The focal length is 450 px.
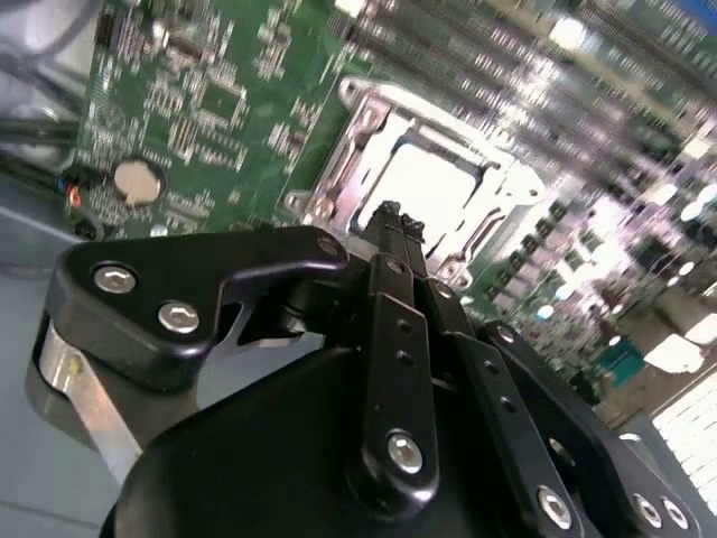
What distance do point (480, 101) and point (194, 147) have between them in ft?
0.402

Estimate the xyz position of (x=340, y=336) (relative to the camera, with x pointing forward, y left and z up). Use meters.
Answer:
(0.106, 0.004, -0.017)

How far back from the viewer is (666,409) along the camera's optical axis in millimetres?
223

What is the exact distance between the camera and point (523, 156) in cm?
19.2

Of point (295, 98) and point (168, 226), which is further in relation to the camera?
point (168, 226)

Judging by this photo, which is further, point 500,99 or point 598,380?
point 598,380

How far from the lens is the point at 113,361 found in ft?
0.228

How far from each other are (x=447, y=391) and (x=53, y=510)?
0.398 feet

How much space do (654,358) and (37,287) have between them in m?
0.283

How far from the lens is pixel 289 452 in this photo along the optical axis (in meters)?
0.063

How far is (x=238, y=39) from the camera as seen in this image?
171 millimetres

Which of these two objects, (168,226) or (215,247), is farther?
(168,226)

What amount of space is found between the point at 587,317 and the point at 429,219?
11.2 cm

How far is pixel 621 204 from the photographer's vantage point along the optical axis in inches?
8.01

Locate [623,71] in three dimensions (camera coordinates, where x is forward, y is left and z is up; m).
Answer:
(0.174, -0.105, 0.077)

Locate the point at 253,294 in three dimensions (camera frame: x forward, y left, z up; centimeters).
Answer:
(9.6, 2.2, -0.6)

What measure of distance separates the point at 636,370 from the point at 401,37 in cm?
21.4

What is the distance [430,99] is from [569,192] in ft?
0.258

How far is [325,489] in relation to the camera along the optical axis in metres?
0.060

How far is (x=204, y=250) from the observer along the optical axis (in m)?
0.090

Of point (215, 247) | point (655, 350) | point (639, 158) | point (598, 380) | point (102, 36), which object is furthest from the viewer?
point (598, 380)

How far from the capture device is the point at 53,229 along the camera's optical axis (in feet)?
0.680

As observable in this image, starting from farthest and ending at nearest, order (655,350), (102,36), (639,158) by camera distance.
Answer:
(655,350) > (639,158) > (102,36)
